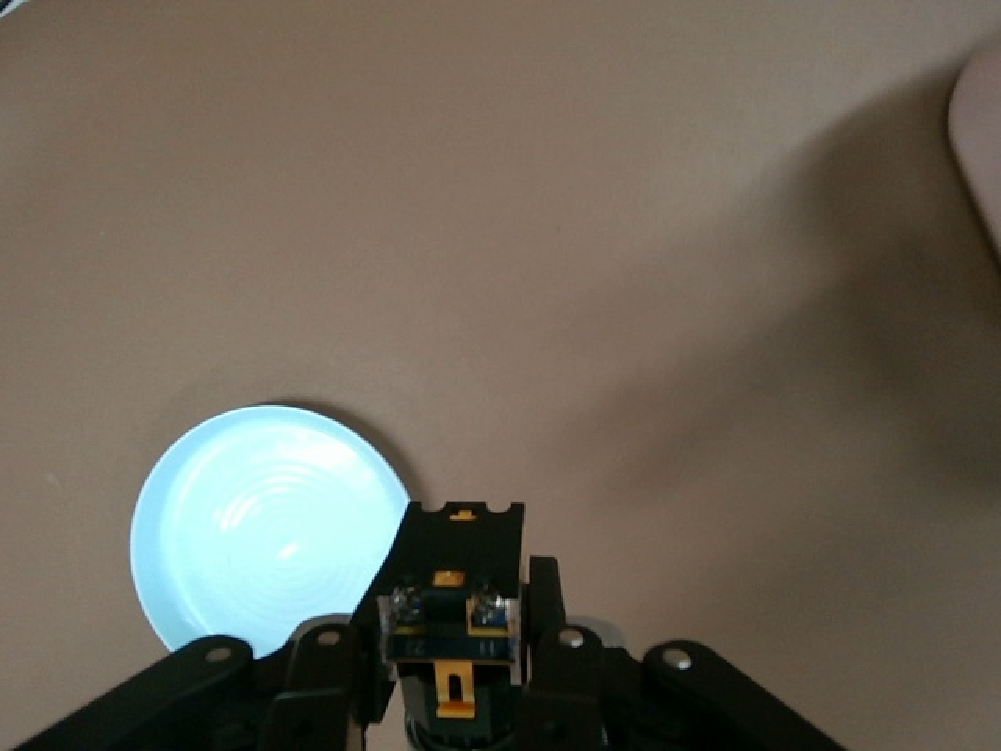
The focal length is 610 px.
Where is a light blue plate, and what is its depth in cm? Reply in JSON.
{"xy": [269, 515], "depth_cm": 38.2}
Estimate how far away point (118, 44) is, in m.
0.38
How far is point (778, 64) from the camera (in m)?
0.36
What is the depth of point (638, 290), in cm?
36.7
